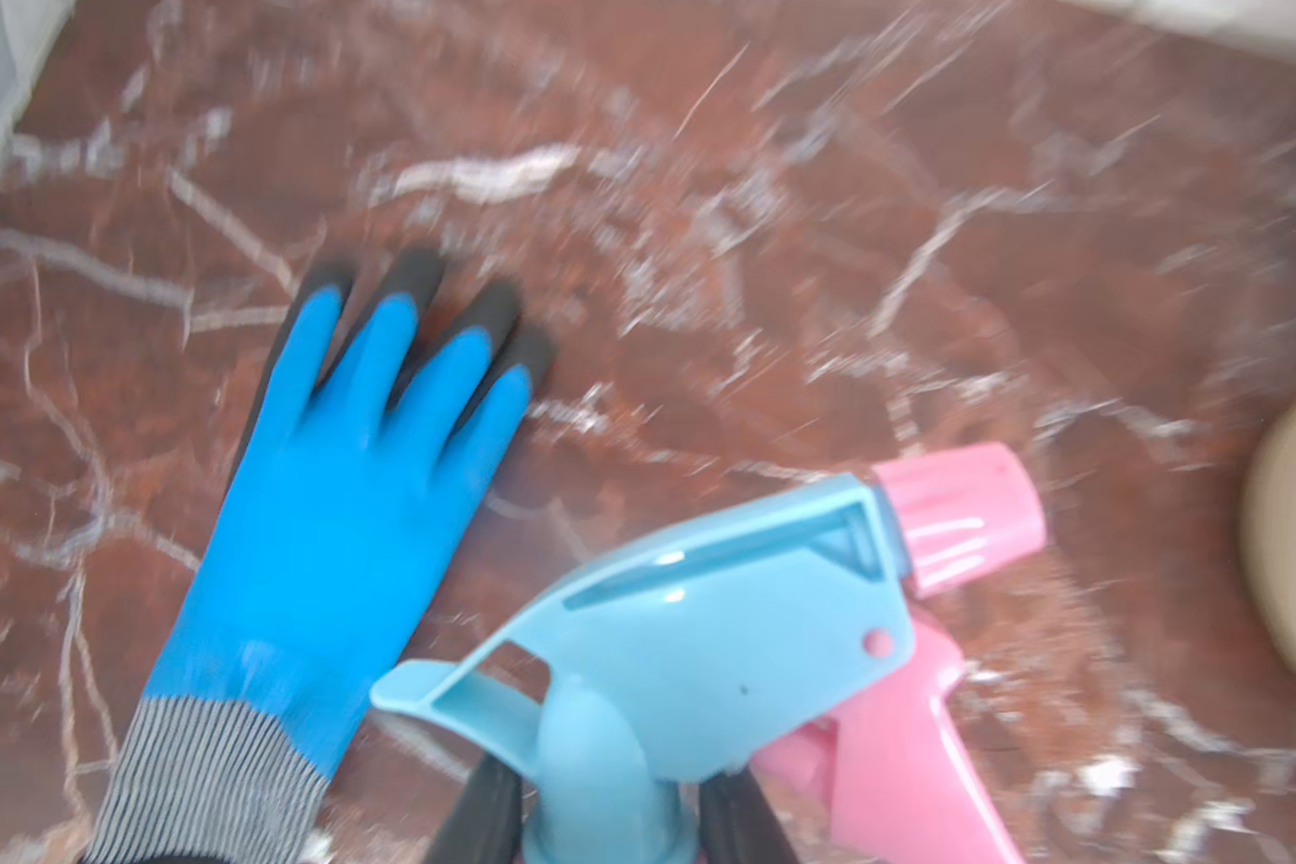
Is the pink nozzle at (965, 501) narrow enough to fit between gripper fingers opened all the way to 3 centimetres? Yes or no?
Yes
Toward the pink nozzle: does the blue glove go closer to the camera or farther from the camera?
Closer
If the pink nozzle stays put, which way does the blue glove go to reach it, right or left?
Right
